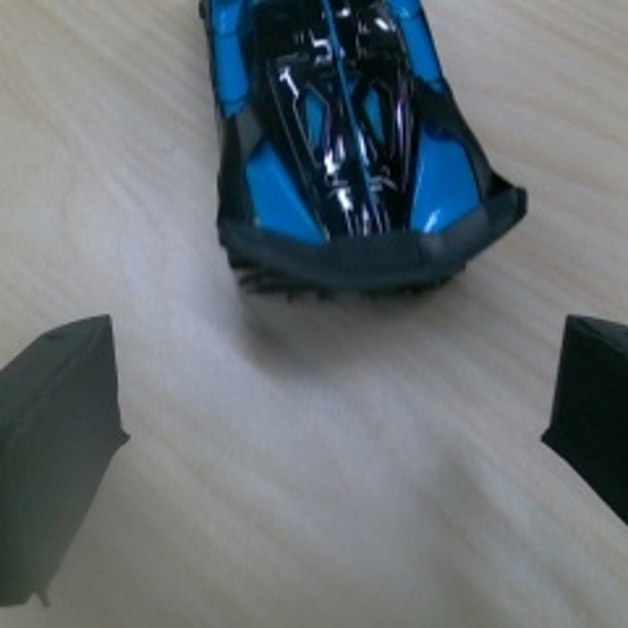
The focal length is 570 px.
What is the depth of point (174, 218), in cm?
16.3
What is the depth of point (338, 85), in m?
0.141
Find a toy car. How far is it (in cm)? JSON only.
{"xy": [367, 200], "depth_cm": 12.8}
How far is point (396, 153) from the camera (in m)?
0.133
